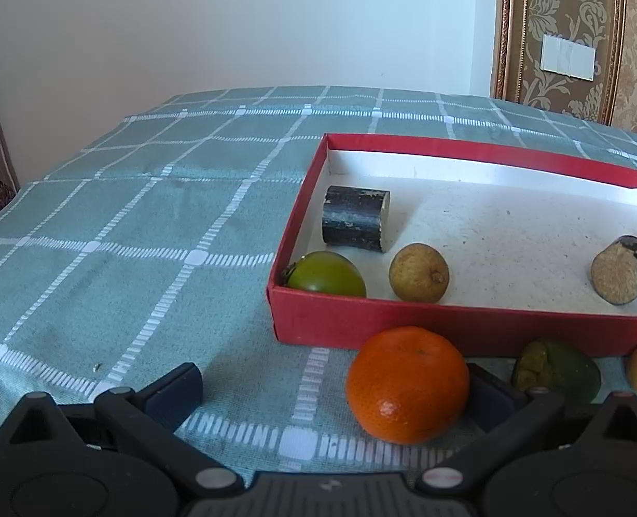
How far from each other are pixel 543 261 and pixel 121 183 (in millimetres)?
342

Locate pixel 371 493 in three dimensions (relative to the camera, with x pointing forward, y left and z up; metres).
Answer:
(0.056, -0.009, -0.039)

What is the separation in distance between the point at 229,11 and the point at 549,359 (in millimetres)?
819

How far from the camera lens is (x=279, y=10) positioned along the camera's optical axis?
2.217 feet

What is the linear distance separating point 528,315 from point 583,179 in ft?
0.725

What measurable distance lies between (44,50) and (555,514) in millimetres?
1031

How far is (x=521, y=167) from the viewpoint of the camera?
0.276 m

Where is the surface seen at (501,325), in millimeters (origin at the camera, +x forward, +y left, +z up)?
(136, -71, -25)

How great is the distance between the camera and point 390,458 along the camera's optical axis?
12.2 cm

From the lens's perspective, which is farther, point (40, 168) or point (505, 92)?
point (40, 168)

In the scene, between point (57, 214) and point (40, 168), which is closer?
point (57, 214)

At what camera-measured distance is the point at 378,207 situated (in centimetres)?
19.7

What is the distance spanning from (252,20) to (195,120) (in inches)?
15.02

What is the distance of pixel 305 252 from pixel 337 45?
2.254 ft

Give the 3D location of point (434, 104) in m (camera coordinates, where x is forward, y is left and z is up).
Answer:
(0.499, -0.162, 0.219)

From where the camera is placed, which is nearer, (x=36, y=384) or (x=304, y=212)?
(x=36, y=384)

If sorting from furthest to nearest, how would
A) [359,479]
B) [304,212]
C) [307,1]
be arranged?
1. [307,1]
2. [304,212]
3. [359,479]

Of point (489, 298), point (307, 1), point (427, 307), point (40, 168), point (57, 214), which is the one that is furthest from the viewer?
point (40, 168)

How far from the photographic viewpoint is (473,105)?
1.660ft

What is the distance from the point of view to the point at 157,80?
729 mm

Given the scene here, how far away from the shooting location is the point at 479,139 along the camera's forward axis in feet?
1.278

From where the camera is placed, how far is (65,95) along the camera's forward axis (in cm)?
69.9

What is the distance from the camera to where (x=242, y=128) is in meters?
0.424
